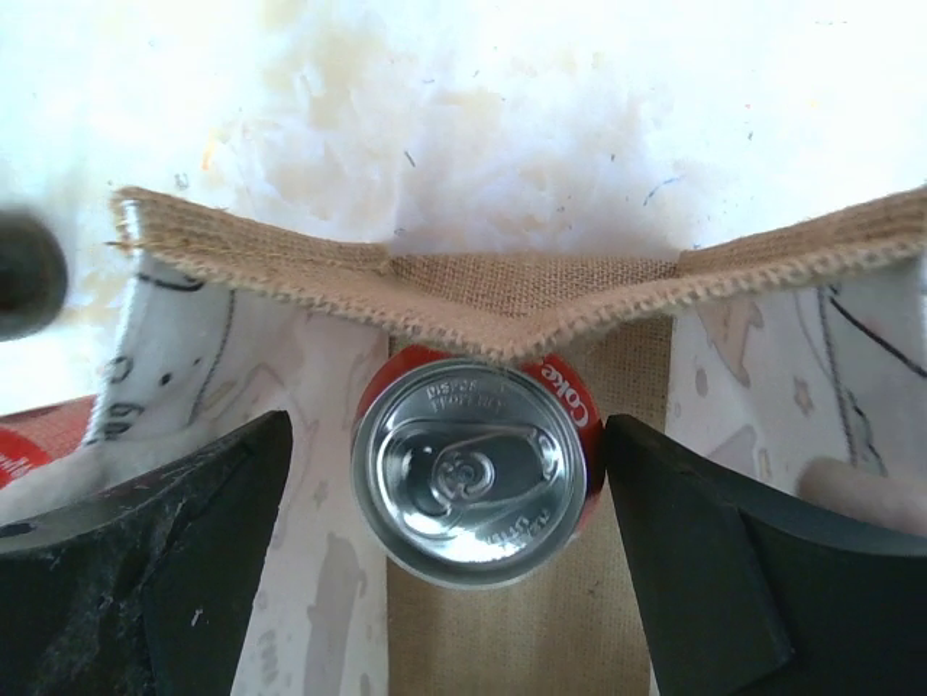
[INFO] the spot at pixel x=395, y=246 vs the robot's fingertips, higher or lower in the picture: higher
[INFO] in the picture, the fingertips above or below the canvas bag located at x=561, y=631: above
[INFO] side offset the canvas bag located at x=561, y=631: right: 0.046 m
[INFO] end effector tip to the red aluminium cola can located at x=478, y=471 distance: 0.024 m
